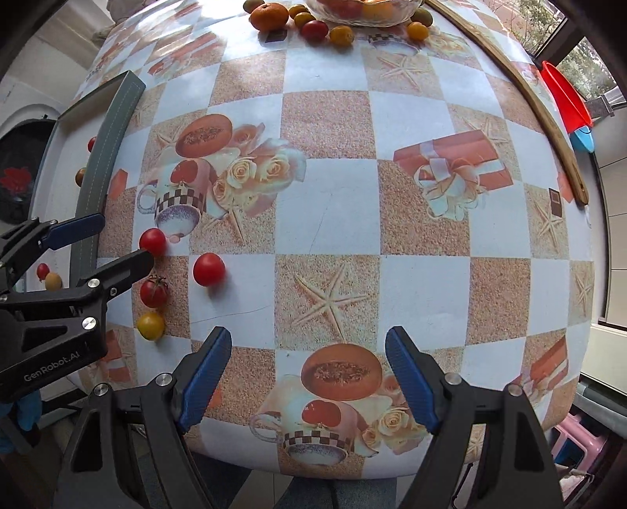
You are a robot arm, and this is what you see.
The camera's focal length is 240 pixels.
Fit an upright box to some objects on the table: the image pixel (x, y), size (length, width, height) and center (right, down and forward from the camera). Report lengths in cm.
yellow cherry tomato: [151, 325]; [2.0, 1.9, 1.9]; [-12.0, 5.1, 14.8] cm

